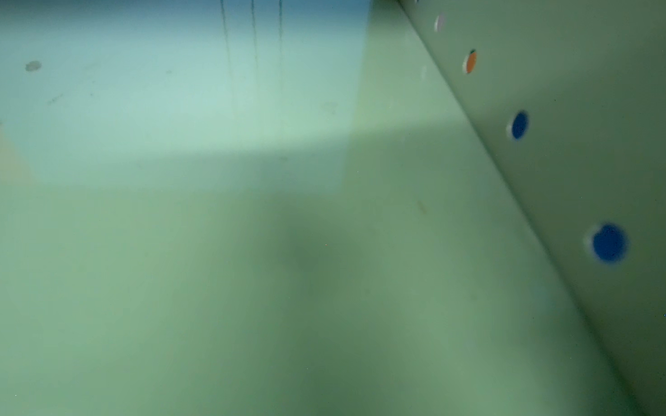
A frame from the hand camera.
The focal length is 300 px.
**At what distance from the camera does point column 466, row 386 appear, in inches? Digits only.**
5.5

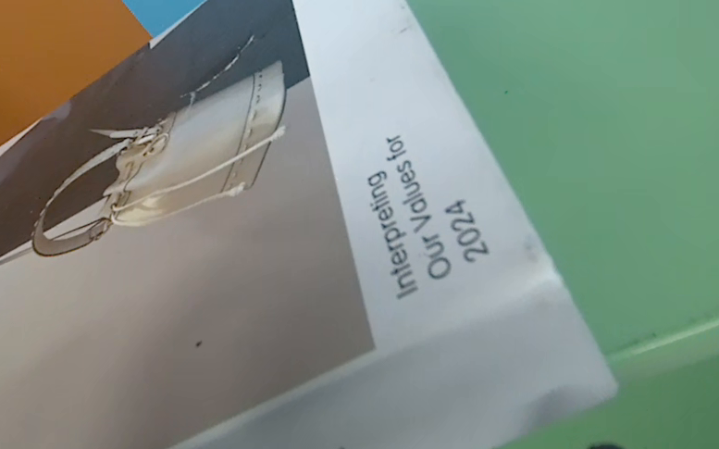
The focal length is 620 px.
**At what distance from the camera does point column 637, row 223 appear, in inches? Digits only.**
6.1

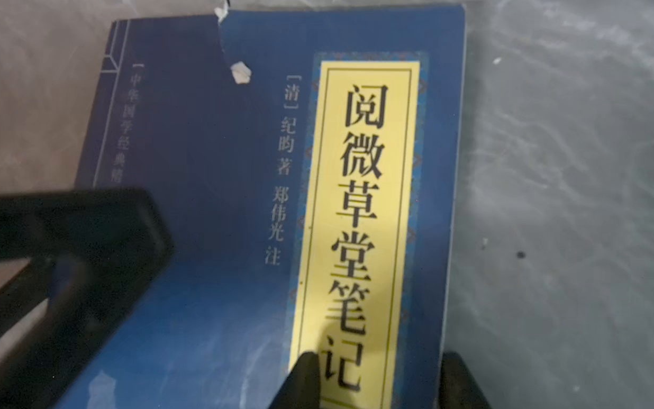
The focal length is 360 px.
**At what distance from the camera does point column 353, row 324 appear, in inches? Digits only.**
4.0

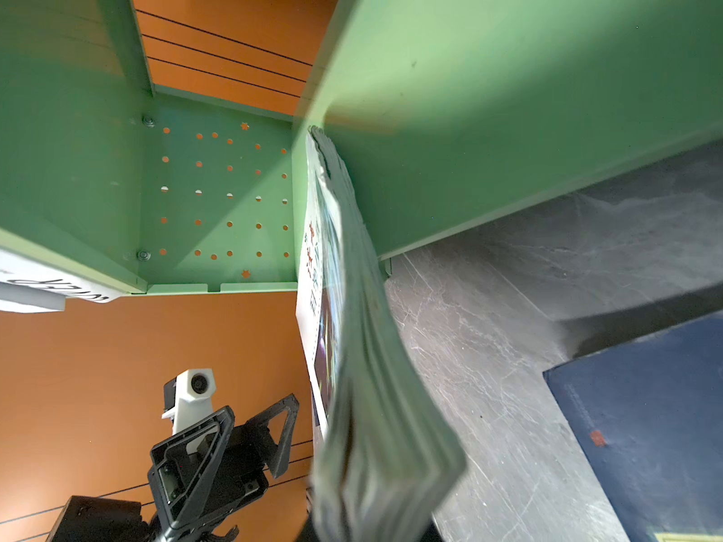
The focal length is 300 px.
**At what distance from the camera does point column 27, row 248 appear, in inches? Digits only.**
4.4

